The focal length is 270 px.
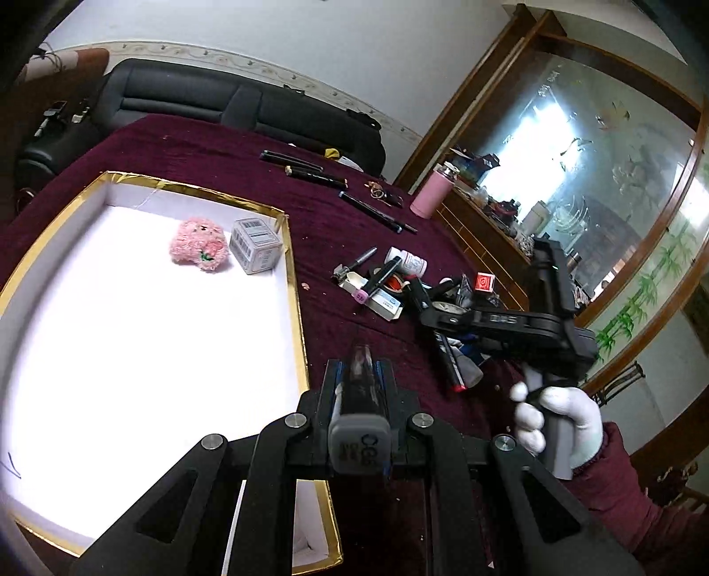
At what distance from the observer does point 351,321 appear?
283 mm

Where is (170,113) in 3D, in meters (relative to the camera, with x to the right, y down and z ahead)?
(-0.918, -0.929, 0.866)

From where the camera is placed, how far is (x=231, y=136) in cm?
49.2

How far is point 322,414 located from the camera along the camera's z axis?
82 millimetres

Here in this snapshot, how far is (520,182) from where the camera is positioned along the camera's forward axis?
1.18 m

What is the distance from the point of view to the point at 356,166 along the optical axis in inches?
53.49

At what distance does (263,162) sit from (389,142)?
1.60 m

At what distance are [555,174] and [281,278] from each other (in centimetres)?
146.9

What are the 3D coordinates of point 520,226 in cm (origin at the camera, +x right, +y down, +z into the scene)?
(85.2, -38.0, 118.0)

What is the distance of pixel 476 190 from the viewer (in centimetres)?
132.0

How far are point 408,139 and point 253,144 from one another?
1.62 m

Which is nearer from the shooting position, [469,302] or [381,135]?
[469,302]

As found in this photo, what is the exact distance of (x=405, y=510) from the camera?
15.9 cm

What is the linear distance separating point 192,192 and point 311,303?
0.575 feet

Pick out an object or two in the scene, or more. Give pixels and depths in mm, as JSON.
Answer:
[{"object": "box", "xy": [292, 283], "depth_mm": 218}, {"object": "grey-capped marker", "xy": [360, 425], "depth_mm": 64}]

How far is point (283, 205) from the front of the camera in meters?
0.38

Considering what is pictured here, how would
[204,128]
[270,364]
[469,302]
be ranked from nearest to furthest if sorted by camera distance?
[270,364]
[469,302]
[204,128]

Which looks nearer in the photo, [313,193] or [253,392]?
[253,392]
